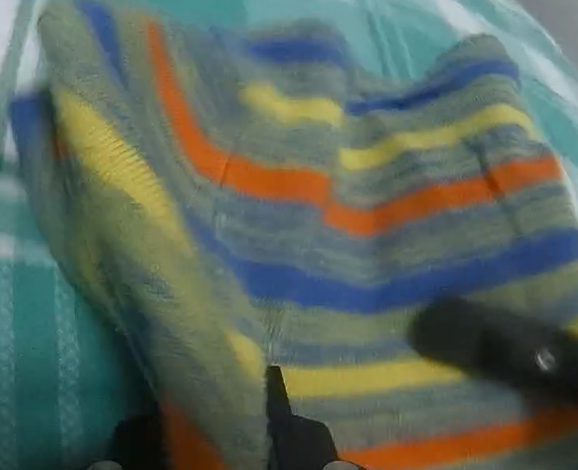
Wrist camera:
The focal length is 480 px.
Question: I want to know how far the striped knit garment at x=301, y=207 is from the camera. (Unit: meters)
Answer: 0.135 meters.

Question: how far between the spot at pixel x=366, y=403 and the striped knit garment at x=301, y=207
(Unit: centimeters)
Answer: 5.6 centimeters.

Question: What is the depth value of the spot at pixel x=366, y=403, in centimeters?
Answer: 12.2 centimeters.

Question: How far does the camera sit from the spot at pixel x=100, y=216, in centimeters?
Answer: 9.6 centimeters.

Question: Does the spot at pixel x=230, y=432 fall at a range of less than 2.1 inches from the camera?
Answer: Nope.

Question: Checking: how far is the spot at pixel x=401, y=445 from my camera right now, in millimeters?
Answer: 120 millimeters.

